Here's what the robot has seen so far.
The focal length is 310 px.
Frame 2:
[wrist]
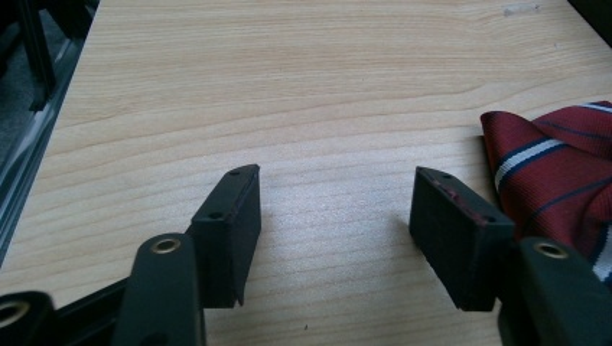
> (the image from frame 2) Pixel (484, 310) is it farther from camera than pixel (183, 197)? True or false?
false
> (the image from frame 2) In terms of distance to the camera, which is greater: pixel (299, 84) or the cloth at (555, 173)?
pixel (299, 84)
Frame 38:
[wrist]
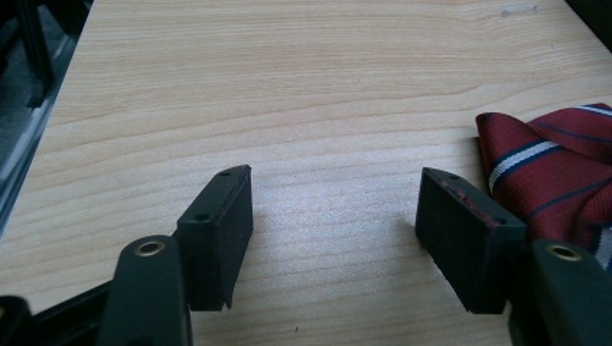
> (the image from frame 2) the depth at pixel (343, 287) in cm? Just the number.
10.0
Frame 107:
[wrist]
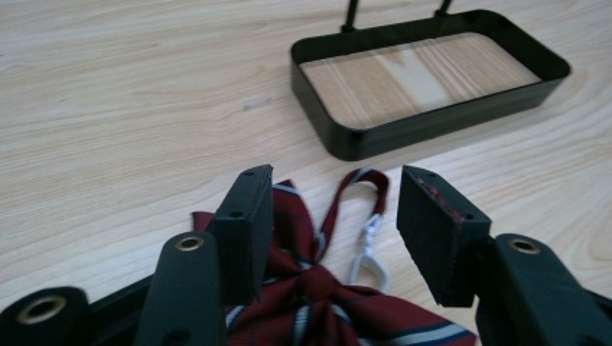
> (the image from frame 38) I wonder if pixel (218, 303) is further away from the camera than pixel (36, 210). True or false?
false
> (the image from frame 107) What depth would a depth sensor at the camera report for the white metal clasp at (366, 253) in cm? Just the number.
16.0
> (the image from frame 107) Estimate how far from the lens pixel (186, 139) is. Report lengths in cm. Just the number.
20.9
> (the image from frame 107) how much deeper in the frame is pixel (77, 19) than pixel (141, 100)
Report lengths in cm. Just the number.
5.2
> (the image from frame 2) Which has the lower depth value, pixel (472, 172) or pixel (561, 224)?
pixel (561, 224)
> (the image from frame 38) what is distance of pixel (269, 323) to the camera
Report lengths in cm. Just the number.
9.4
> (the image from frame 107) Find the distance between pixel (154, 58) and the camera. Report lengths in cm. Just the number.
25.5
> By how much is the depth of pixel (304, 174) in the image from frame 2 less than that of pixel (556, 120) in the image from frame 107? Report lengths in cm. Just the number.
12.1
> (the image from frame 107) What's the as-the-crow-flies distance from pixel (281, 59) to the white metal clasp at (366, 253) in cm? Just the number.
18.0
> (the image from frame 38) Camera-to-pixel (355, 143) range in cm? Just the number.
12.7
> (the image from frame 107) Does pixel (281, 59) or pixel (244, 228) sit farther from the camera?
pixel (281, 59)
